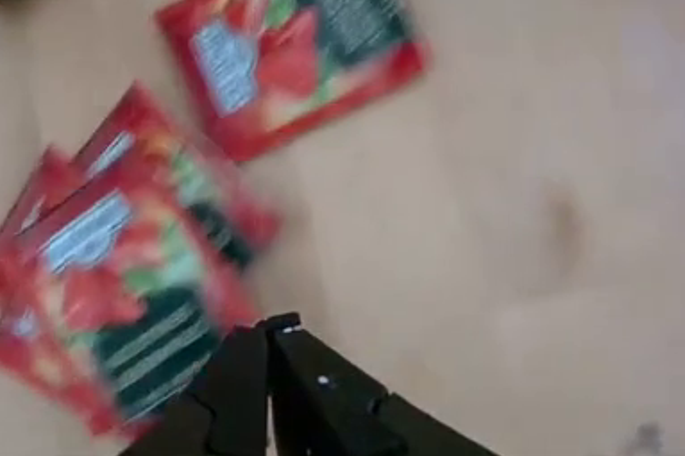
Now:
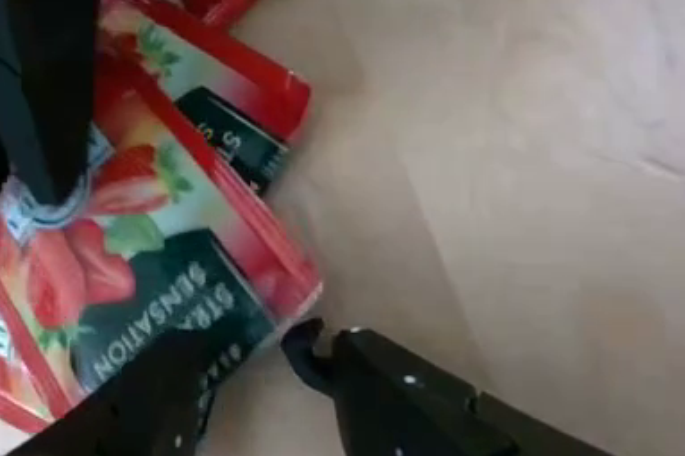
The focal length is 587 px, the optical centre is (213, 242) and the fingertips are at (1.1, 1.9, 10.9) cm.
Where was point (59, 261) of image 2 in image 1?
[88, 289]
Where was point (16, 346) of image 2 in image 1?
[45, 337]
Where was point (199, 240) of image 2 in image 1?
[188, 291]
